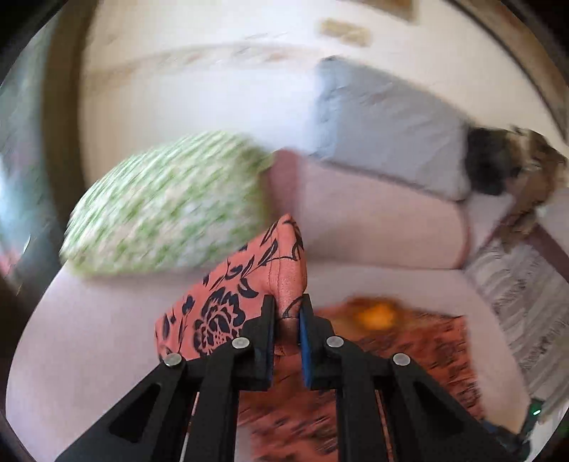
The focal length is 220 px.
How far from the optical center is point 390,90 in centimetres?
48.2

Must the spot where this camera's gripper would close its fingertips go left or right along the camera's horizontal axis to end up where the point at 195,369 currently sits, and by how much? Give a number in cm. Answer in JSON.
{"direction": "left", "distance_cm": 3.1}

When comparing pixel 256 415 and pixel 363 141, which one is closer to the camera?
pixel 256 415

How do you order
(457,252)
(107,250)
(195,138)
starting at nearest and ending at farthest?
1. (107,250)
2. (195,138)
3. (457,252)

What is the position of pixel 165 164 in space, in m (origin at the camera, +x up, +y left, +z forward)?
(0.176, 0.263, 0.411)

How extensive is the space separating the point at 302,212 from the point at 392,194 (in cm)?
28.5

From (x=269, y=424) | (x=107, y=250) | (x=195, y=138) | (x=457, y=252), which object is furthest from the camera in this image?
(x=457, y=252)

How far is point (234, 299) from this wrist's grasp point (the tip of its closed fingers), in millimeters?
32

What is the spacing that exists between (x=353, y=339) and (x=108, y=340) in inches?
18.35

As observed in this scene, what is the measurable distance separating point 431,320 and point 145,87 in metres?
1.184

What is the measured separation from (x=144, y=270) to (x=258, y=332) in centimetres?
39.5

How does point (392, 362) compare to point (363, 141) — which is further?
point (363, 141)

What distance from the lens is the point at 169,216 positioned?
373mm

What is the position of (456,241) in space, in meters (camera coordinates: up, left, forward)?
(0.010, -0.608, 0.598)

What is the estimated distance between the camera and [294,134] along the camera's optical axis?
0.680m

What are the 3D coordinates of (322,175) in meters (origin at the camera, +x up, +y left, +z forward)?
(0.184, -0.102, 0.565)

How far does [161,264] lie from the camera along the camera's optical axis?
376 mm

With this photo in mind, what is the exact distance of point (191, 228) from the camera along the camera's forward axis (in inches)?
15.18

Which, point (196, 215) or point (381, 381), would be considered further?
point (196, 215)

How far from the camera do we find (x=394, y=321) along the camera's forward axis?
40.6cm

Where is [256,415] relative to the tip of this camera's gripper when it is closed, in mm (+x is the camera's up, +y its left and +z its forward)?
(-202, 39, 102)

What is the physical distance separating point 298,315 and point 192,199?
0.366 metres

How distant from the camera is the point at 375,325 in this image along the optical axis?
39.7 cm

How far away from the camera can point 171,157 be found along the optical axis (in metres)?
0.428

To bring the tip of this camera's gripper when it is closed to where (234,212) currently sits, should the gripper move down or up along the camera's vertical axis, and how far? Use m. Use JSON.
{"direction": "up", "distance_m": 0.096}

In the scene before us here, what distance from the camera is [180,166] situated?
41.6cm

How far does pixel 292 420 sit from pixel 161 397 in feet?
0.953
